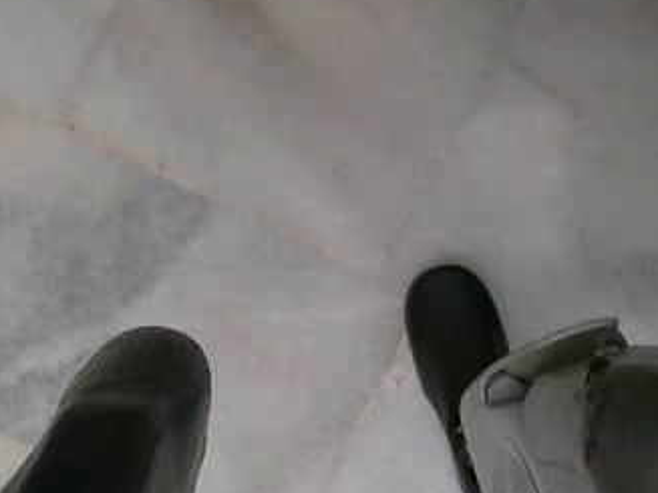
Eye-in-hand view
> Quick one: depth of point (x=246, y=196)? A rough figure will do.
65cm, roughly.
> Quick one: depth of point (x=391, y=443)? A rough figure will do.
64cm, roughly.
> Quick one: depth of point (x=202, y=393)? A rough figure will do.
10cm, roughly.
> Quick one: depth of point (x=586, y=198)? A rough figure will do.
63cm, roughly.
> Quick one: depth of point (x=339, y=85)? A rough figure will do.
64cm, roughly.
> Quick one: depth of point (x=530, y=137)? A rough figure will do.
63cm, roughly.
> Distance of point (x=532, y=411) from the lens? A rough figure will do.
30cm from the camera.
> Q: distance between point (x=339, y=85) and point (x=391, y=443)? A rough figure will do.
Around 28cm, point to point.
